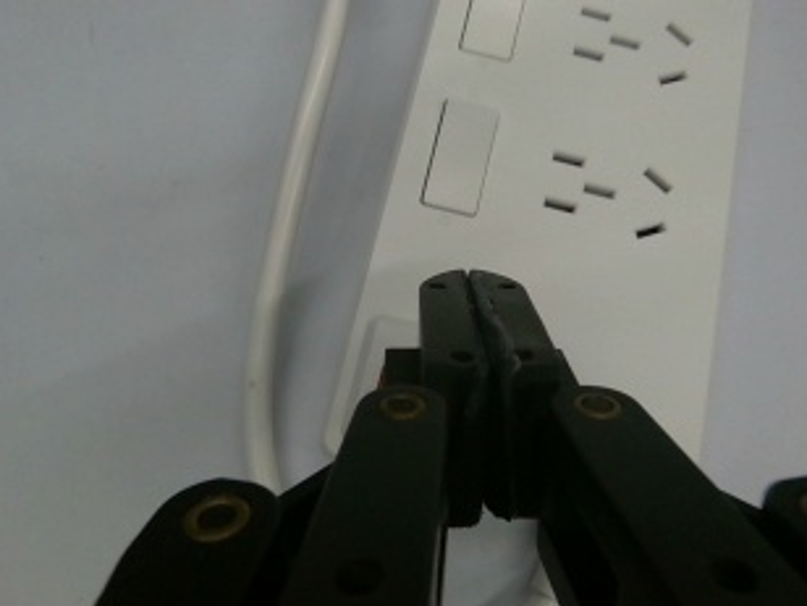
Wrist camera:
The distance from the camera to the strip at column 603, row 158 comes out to 14 centimeters.
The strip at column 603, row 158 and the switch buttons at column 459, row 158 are 4 centimeters apart.
